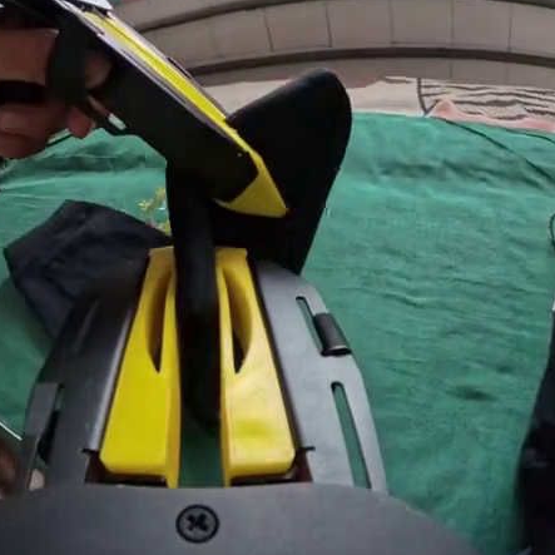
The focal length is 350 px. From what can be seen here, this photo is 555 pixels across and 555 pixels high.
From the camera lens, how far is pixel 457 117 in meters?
0.807

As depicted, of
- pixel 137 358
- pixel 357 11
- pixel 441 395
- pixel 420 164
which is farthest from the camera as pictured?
pixel 357 11

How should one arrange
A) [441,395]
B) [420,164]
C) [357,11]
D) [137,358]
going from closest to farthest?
1. [137,358]
2. [441,395]
3. [420,164]
4. [357,11]

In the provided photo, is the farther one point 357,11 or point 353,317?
point 357,11

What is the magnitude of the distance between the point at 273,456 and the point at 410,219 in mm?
610

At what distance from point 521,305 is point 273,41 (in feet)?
5.020

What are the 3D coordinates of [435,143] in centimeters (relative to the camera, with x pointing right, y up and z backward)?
(35.4, 28.3, -71.6)

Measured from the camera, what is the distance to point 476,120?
78.7 centimetres

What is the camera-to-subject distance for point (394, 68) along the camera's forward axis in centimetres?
144.7

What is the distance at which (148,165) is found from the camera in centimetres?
87.1

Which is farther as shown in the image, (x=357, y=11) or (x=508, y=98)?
(x=357, y=11)

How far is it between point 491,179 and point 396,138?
225 mm

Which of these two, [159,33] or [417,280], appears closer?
[417,280]

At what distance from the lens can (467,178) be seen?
65.5 cm

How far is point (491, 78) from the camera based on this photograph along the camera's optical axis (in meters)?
1.370

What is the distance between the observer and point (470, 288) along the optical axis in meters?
0.514

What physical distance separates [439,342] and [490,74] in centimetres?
155.9

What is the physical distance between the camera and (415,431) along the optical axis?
0.408m

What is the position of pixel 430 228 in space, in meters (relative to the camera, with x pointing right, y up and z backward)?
(0.267, 0.081, -0.593)

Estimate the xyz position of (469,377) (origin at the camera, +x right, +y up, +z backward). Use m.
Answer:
(0.259, -0.133, -0.438)

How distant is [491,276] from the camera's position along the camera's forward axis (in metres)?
0.522

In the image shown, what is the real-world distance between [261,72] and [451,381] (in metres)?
1.555

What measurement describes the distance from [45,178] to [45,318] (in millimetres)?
657
